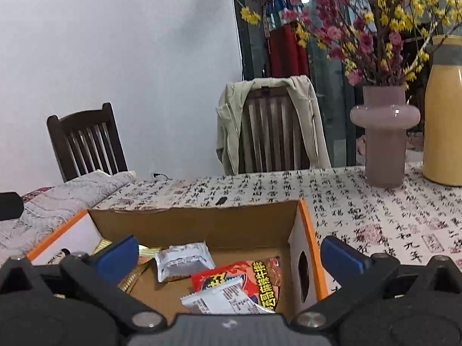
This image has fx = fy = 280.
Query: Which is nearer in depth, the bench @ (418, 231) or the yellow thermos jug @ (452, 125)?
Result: bench
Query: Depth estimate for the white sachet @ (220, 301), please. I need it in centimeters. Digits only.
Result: 22.1
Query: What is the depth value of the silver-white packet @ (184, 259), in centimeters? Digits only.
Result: 32.5
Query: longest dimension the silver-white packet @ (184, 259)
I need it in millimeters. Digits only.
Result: 70
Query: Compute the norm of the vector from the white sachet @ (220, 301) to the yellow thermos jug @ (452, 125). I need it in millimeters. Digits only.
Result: 536
